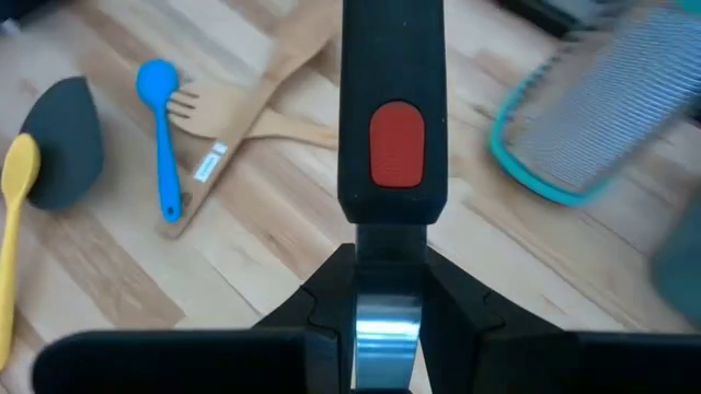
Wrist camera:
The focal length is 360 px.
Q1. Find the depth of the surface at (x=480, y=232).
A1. 0.334 metres

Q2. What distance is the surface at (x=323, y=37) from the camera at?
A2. 0.380 metres

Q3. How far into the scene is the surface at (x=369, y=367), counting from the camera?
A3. 0.101 metres

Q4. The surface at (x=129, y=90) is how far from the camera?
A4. 0.385 metres

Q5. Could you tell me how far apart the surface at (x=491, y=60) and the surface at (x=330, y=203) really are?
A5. 0.252 metres

